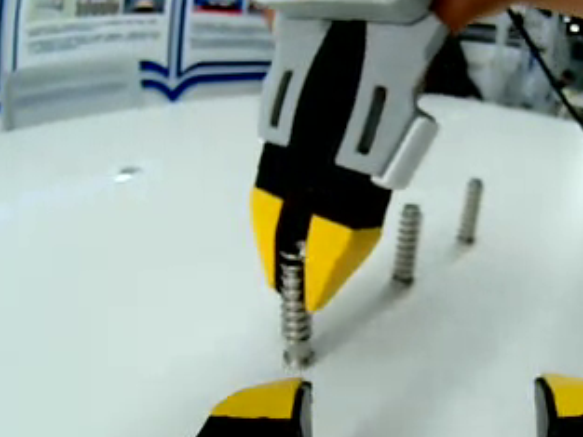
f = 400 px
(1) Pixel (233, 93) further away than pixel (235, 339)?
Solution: Yes
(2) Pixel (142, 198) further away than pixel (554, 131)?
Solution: No
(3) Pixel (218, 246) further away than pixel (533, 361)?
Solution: Yes
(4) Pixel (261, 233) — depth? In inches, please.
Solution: ~7.2 in
